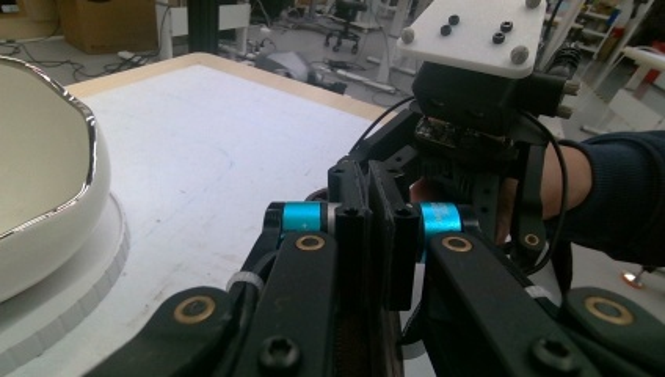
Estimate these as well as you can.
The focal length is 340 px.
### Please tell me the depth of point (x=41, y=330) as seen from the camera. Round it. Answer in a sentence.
The distance between the lens and point (x=41, y=330) is 16 centimetres.

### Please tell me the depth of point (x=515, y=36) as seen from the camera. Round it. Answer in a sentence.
The distance between the lens and point (x=515, y=36) is 13 centimetres.

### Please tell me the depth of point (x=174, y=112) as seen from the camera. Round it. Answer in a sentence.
The distance between the lens and point (x=174, y=112) is 38 centimetres.

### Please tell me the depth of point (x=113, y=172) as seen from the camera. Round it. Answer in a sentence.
The distance between the lens and point (x=113, y=172) is 28 centimetres.

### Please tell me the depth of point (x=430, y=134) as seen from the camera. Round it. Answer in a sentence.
The distance between the lens and point (x=430, y=134) is 17 centimetres.

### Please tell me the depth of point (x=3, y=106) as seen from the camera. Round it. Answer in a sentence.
The distance between the lens and point (x=3, y=106) is 18 centimetres.

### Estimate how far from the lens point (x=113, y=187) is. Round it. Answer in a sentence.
Point (x=113, y=187) lies at roughly 26 centimetres from the camera.

